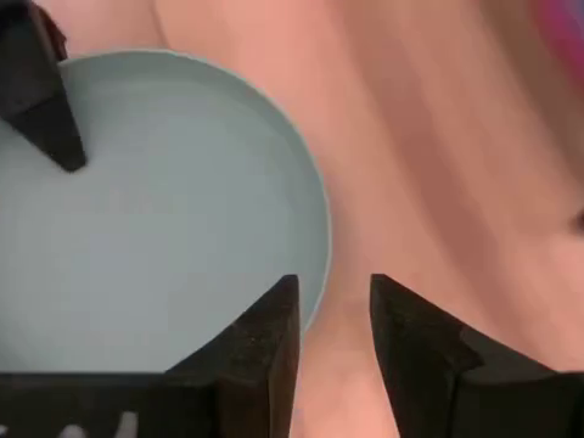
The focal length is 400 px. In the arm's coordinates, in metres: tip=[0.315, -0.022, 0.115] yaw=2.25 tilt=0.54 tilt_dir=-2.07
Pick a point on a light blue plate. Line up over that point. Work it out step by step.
Light blue plate: pixel (123, 231)
Going straight down, the gripper lands at: (371, 280)
Error right in the picture ≈ -0.129 m
Error up in the picture ≈ 0.026 m
Picture right, in the arm's axes = (cos(yaw), sin(yaw)) = (cos(2.25), sin(2.25)) = (-0.628, 0.778)
Picture up, in the arm's axes = (-sin(yaw), cos(yaw)) = (-0.778, -0.628)
Move = error right × picture right + error up × picture up = -0.129 × (-0.628, 0.778) + 0.026 × (-0.778, -0.628) = (0.061, -0.117) m
Target = tip + move = (0.315, -0.022) + (0.061, -0.117) = (0.376, -0.139) m
Length of the move = √(0.061² + (-0.117)²) = 0.132 m
Lined up already (within 0.02 m)? 0.132 ≥ 0.02, so no
